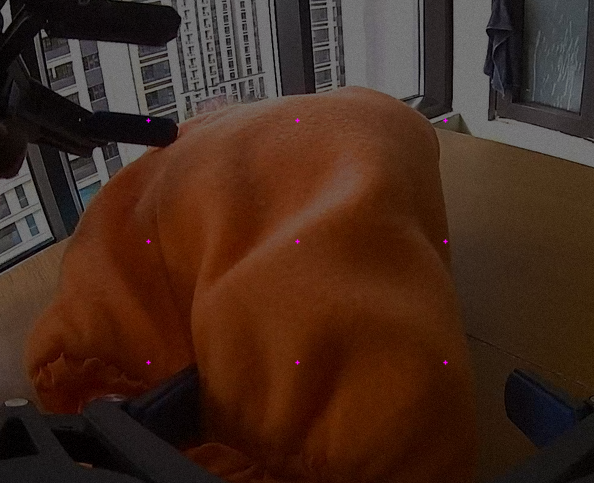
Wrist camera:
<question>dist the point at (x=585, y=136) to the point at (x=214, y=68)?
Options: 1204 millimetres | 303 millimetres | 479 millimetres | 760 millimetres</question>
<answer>1204 millimetres</answer>
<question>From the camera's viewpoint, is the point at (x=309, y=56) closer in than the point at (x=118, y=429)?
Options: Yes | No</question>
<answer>No</answer>
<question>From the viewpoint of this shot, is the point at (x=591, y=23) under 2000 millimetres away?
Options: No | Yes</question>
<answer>Yes</answer>
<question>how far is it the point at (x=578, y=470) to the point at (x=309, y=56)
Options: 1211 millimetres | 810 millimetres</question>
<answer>1211 millimetres</answer>
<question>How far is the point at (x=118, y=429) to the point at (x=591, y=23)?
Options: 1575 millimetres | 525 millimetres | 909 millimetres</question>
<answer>1575 millimetres</answer>
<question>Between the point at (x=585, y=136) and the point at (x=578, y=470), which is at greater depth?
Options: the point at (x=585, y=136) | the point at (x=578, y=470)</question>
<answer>the point at (x=585, y=136)</answer>
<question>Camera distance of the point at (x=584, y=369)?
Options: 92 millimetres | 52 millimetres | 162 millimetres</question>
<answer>162 millimetres</answer>
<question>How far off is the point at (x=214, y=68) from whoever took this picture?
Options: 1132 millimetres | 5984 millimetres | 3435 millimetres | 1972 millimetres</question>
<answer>1132 millimetres</answer>
